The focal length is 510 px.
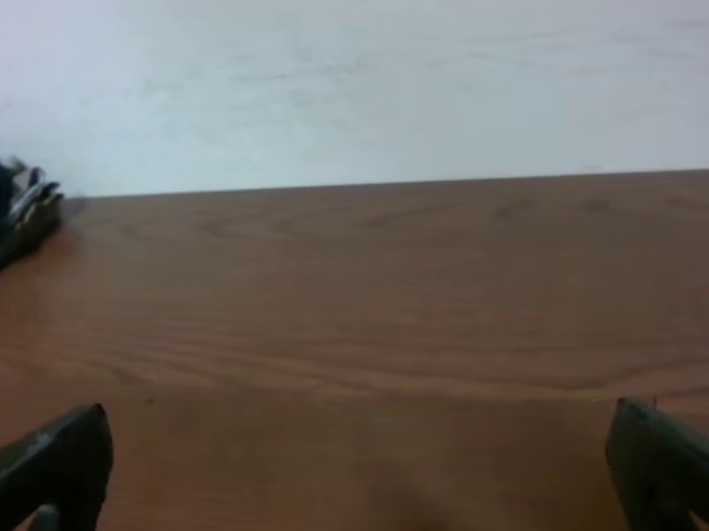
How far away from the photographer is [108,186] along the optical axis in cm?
71.5

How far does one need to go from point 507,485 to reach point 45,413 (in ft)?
1.022

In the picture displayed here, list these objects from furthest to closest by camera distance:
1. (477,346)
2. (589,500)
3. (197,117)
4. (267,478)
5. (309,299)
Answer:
(197,117) → (309,299) → (477,346) → (267,478) → (589,500)

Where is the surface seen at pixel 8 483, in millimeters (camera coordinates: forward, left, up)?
(69, 47, -30)

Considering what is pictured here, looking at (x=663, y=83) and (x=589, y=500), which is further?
(x=663, y=83)

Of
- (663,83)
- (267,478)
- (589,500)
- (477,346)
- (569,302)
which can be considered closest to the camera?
(589,500)

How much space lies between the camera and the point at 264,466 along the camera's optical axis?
0.965 ft

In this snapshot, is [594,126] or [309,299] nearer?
[309,299]

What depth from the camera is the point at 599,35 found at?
1.568 ft

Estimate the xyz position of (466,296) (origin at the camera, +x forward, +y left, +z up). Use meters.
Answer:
(0.404, -0.090, -0.025)

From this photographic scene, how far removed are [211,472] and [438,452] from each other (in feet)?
0.433

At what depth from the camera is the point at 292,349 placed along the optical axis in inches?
14.92

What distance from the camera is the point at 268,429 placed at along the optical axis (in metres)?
0.317

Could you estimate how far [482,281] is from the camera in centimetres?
41.9

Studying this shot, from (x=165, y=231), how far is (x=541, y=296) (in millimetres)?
418

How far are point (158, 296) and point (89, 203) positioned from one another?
32.4 cm

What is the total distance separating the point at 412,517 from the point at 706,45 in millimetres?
495

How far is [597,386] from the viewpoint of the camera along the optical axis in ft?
1.014

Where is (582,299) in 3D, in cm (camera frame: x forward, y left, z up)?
(38.0, -17.2, -2.6)

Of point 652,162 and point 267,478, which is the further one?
point 652,162

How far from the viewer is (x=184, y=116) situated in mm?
630

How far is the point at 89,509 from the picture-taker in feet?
0.289

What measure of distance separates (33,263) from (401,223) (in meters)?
0.411
